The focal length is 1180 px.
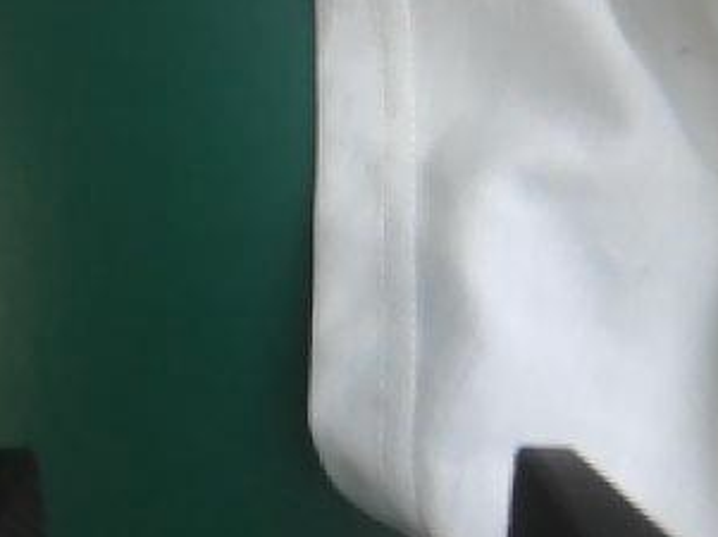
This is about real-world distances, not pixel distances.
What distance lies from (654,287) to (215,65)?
10.3 centimetres

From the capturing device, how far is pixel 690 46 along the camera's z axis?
0.248 m

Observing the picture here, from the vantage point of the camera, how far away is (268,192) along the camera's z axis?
248 millimetres

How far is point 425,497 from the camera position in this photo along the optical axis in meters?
0.247

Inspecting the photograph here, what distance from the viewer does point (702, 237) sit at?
0.250 m

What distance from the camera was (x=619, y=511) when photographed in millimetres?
104

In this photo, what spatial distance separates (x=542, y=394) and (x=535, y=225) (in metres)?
0.035

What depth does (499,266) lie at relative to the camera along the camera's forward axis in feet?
0.816

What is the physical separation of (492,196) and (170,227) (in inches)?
2.68

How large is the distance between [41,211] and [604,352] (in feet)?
0.400

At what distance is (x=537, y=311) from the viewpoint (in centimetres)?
25.0

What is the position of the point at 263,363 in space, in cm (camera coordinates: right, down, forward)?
(-2.0, 2.0, 25.0)

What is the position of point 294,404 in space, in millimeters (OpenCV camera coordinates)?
(-14, 29, 250)

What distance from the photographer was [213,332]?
249 millimetres

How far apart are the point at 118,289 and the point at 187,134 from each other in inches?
1.43

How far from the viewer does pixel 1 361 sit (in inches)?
9.78

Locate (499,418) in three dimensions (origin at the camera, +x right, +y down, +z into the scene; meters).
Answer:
(0.029, 0.031, 0.249)

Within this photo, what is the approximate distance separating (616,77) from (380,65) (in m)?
0.049
